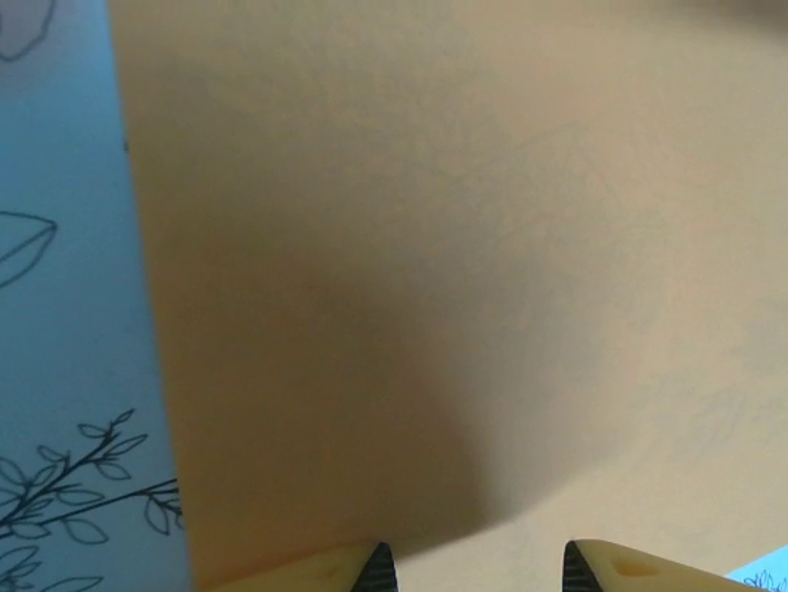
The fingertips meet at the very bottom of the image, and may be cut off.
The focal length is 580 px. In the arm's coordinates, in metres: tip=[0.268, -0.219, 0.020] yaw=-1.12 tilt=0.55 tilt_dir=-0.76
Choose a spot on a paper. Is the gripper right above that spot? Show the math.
Paper: at (84, 538)
Going straight down, the gripper lands at: (455, 544)
Offset right in the picture: about -0.052 m
Offset up in the picture: about 0.017 m
Picture right, in the arm's axes = (cos(yaw), sin(yaw)) = (cos(-1.12), sin(-1.12)) = (0.436, -0.900)
Picture up, in the arm's axes = (-sin(yaw), cos(yaw)) = (0.900, 0.436)
Move = offset right * picture right + offset up * picture up = -0.052 * (0.436, -0.900) + 0.017 * (0.900, 0.436) = (-0.007, 0.054) m
Goal = tip + move = (0.268, -0.219) + (-0.007, 0.054) = (0.261, -0.165) m
Length of the move = sqrt((-0.007)^2 + 0.054^2) = 0.054 m
Lined up (within 0.02 m)? 0.054 >= 0.02, so no
